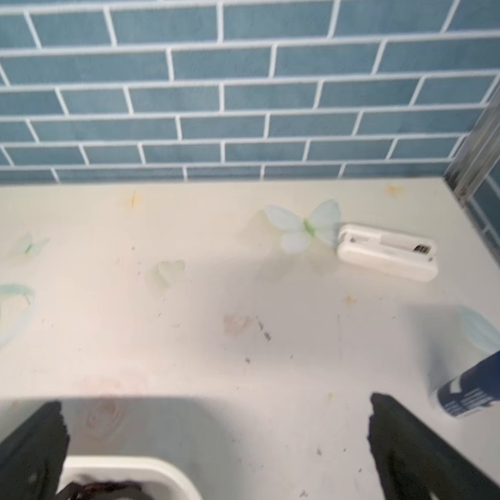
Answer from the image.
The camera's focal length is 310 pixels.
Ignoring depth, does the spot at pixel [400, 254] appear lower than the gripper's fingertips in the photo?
no

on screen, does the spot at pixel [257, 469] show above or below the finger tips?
below

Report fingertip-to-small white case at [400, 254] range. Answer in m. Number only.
0.331

